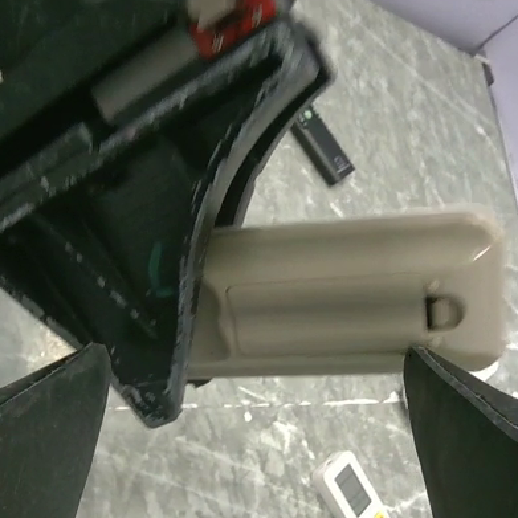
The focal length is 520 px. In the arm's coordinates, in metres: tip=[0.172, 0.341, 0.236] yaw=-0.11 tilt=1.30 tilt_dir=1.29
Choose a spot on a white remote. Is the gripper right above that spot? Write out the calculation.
White remote: at (339, 480)
Where the gripper would land: (235, 367)
Gap right in the picture ≈ 0.201 m
Gap up in the picture ≈ -0.022 m
Picture right, in the arm's axes = (cos(yaw), sin(yaw)) = (cos(-0.11), sin(-0.11)) = (0.994, -0.110)
Picture up, in the arm's axes = (-sin(yaw), cos(yaw)) = (0.110, 0.994)
Move = gap right × picture right + gap up × picture up = 0.201 × (0.994, -0.110) + (-0.022) × (0.110, 0.994) = (0.197, -0.044) m
Goal = tip + move = (0.172, 0.341) + (0.197, -0.044) = (0.369, 0.297) m
Distance to move = √(0.197² + (-0.044)²) = 0.202 m
Lined up (within 0.02 m)? 0.202 ≥ 0.02, so no
